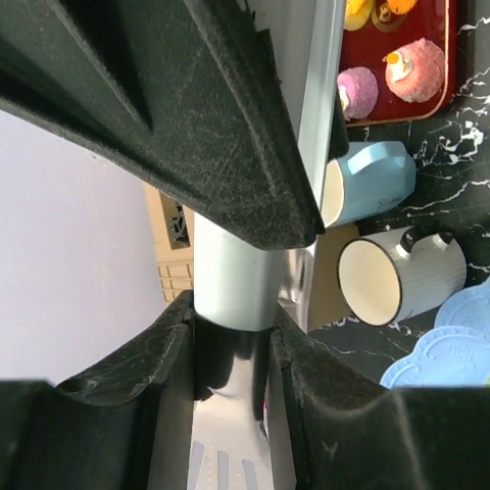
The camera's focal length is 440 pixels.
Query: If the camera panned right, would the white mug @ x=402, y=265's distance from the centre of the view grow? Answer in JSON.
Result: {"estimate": "no"}
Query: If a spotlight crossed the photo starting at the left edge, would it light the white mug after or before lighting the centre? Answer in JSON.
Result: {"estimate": "after"}
